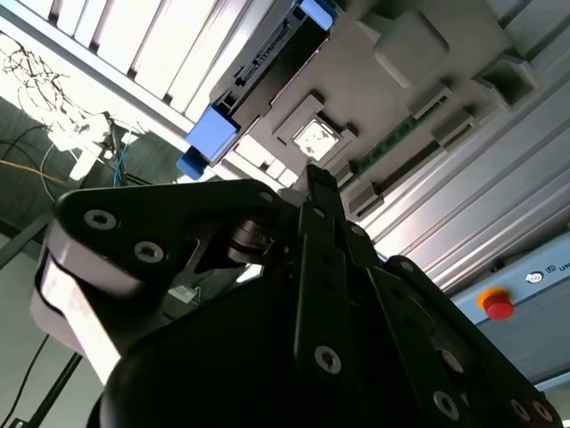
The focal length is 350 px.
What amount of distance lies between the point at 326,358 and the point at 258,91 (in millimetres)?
153

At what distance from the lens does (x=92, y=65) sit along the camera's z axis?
1.109 ft

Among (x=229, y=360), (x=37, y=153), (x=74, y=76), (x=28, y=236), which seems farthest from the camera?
(x=37, y=153)

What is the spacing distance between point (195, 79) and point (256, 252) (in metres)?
0.273

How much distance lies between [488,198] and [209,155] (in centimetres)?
32.1

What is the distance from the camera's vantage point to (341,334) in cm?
7.4

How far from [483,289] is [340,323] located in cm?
40.2

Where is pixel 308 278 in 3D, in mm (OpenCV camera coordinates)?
(6, 16, 85)

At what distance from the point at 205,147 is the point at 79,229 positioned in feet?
0.446

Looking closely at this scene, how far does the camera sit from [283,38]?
0.174m

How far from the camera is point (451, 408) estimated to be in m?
0.066

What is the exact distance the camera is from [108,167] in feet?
4.355

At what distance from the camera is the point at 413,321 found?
86 mm

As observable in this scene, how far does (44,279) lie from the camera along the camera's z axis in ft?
0.276

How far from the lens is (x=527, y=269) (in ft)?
1.272

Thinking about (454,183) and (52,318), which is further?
(454,183)

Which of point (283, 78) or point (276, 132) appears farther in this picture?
point (276, 132)

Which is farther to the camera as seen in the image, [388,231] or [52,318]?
[388,231]

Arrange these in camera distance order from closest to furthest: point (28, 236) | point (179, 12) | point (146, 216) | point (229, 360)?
point (229, 360), point (146, 216), point (179, 12), point (28, 236)

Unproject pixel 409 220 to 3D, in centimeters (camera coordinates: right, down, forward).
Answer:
(14.4, 0.8, 40.8)

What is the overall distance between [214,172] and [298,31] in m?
0.240

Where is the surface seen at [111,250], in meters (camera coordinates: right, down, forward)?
(-0.036, 0.008, 0.074)

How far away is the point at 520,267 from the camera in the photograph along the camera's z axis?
1.277 ft
